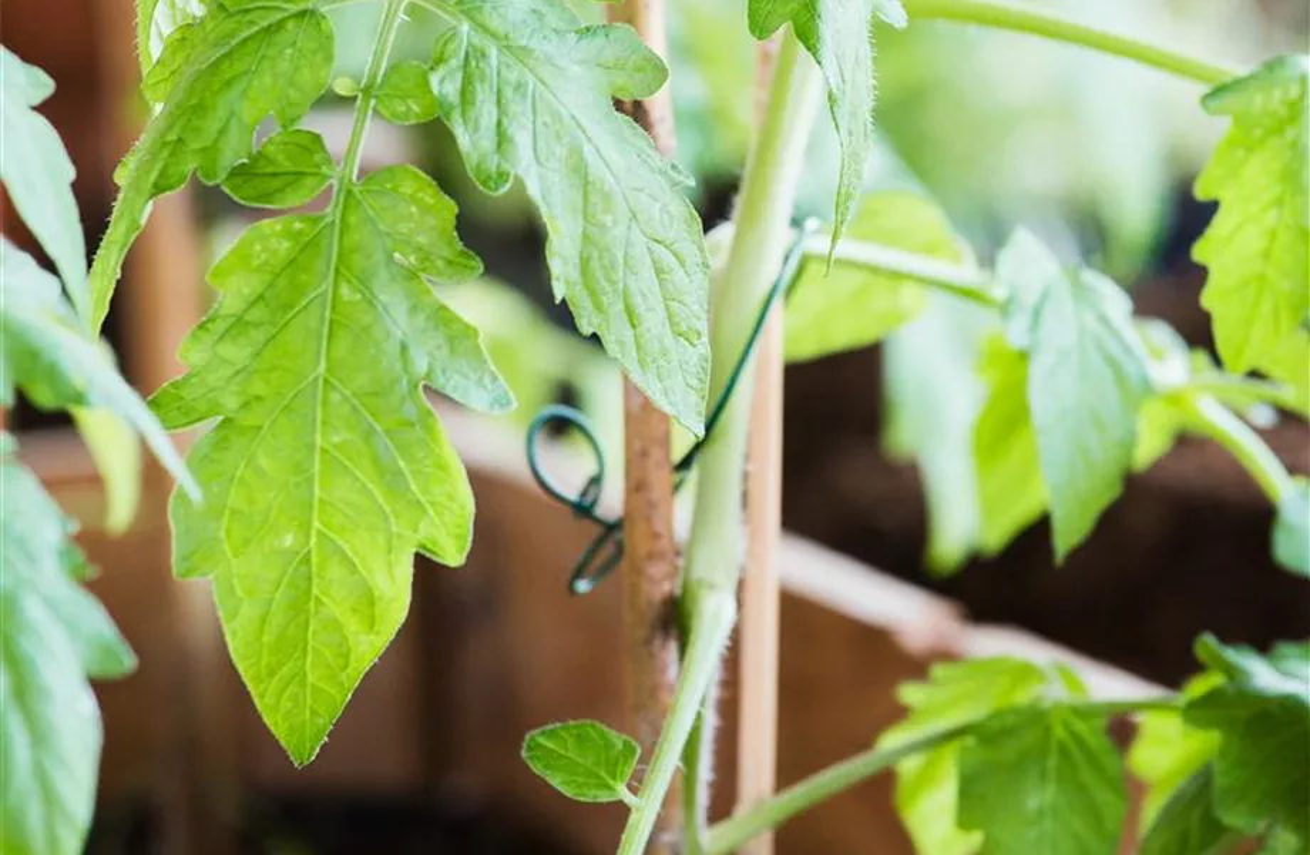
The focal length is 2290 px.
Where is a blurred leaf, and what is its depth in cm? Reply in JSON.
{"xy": [865, 288], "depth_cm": 42.4}
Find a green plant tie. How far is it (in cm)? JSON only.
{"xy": [595, 485], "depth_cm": 39.7}
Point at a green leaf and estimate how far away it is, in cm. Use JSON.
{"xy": [326, 441], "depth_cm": 30.5}
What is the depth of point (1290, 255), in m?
0.347
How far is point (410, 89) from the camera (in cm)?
30.4
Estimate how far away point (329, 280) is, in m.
0.305
